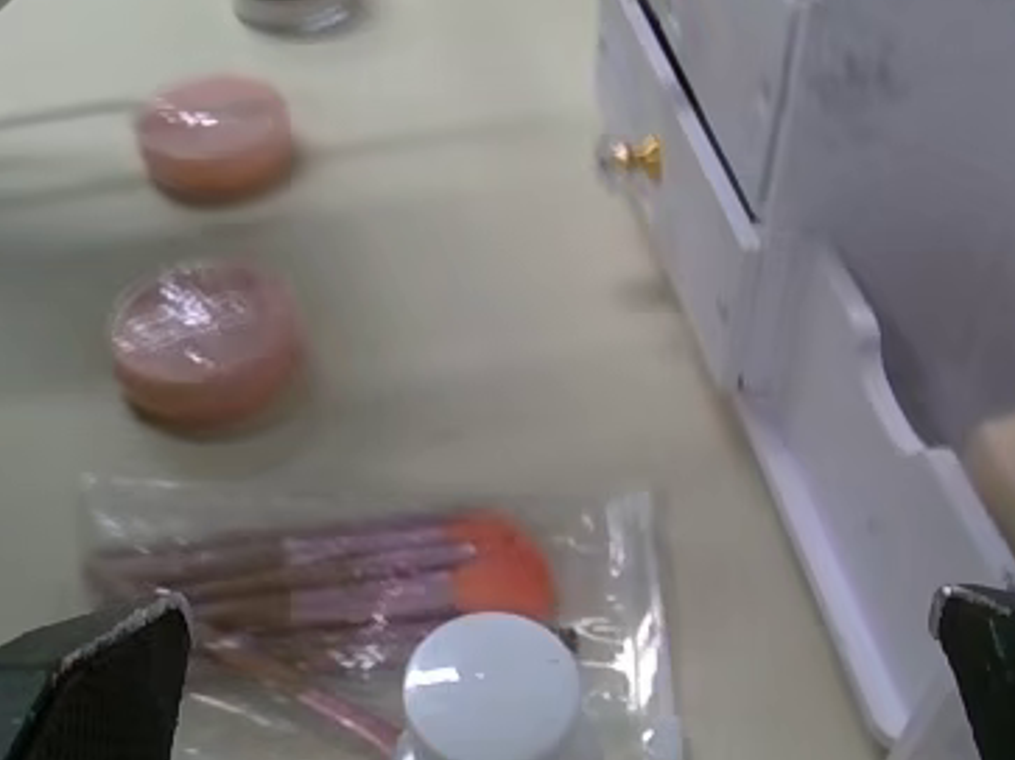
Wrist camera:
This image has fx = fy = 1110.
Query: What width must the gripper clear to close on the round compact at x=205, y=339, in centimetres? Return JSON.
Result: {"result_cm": 5.0}
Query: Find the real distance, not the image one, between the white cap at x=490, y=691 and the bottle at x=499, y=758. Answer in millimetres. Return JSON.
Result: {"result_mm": 9}
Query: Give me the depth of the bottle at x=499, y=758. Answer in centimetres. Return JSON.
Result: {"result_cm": 13.7}
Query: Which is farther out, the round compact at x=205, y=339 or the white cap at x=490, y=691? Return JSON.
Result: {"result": "round compact"}
